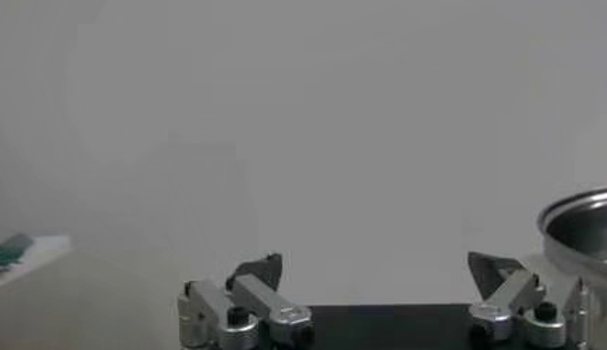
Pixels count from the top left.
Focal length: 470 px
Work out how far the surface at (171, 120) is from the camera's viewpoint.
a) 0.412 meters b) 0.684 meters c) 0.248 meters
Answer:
b) 0.684 meters
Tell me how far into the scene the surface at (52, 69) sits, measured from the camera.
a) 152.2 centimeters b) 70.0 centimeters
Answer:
b) 70.0 centimeters
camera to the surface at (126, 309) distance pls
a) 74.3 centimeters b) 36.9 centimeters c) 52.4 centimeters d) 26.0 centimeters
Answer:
a) 74.3 centimeters
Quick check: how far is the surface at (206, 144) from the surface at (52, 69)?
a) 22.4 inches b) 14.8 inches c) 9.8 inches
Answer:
c) 9.8 inches
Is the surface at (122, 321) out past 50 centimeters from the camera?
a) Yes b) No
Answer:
a) Yes
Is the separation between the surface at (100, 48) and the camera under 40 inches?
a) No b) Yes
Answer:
b) Yes
